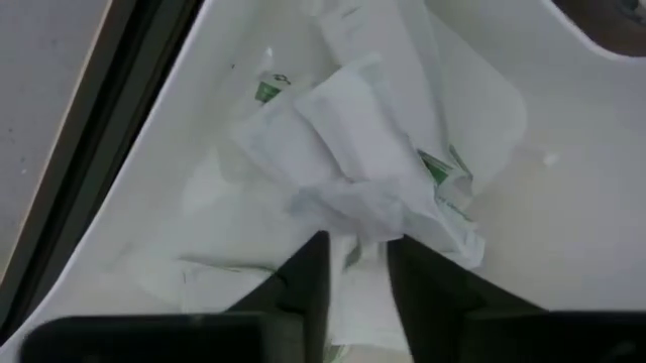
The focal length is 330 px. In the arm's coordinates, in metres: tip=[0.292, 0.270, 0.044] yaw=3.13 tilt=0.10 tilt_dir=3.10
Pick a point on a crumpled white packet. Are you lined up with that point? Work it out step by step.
Crumpled white packet: pixel (352, 160)
Where the gripper would land: (350, 227)
Error right in the image ~ 0.001 m
Error up in the image ~ 0.024 m
Image right, in the arm's axes = (cos(yaw), sin(yaw)) = (cos(3.13), sin(3.13)) = (-1.000, 0.012)
Image up, in the arm's axes = (-sin(yaw), cos(yaw)) = (-0.012, -1.000)
Move = error right * image right + error up * image up = 0.001 * (-1.000, 0.012) + 0.024 * (-0.012, -1.000) = (-0.001, -0.024) m
Goal = tip + move = (0.292, 0.270) + (-0.001, -0.024) = (0.291, 0.246) m
Distance to move = sqrt((-0.001)**2 + (-0.024)**2) = 0.024 m
Lined up (within 0.02 m)? 0.024 >= 0.02, so no
